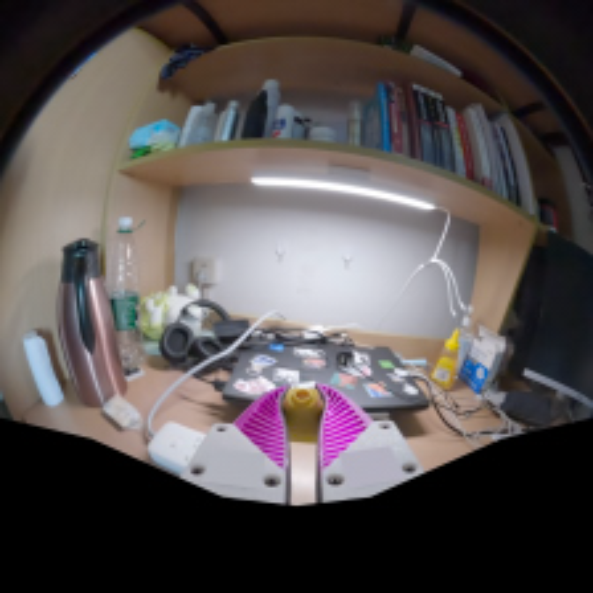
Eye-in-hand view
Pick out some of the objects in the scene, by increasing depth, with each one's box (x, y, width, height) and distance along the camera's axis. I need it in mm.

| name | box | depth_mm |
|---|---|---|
| yellow glue bottle | [283, 387, 40, 55] | 124 |
| white power strip | [148, 421, 58, 56] | 219 |
| book | [405, 85, 16, 74] | 326 |
| book | [434, 93, 21, 79] | 338 |
| blue tissue pack | [130, 119, 50, 32] | 352 |
| clear plastic bottle | [106, 217, 37, 156] | 363 |
| black laptop with stickers | [222, 344, 207, 69] | 402 |
| yellow glue bottle | [432, 328, 26, 61] | 450 |
| black headphones | [159, 299, 71, 72] | 471 |

